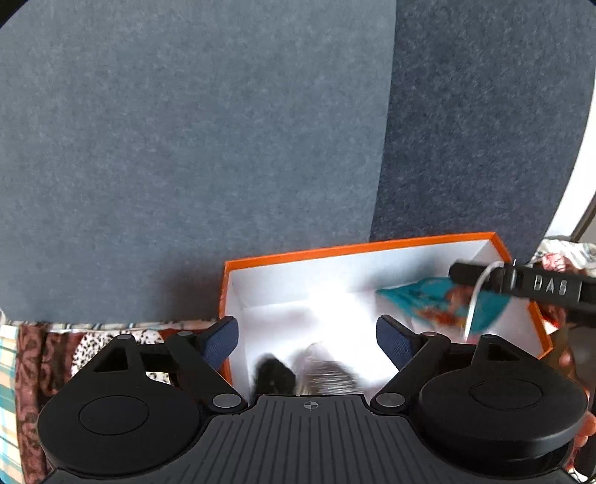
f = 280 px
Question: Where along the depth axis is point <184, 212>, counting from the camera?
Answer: Close to 23.2 cm.

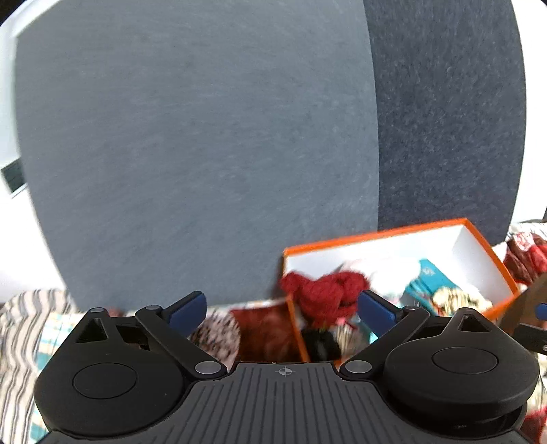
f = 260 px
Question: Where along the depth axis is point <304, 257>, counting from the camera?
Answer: Close to 35.1 cm.

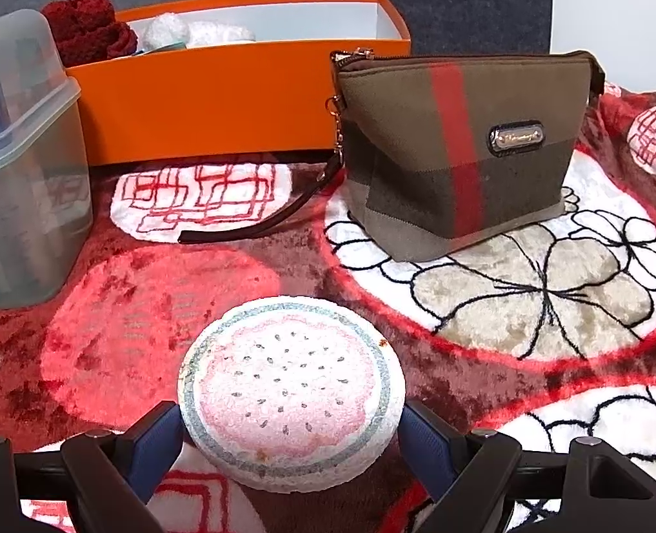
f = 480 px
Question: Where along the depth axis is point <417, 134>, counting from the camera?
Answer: Close to 26.5 cm.

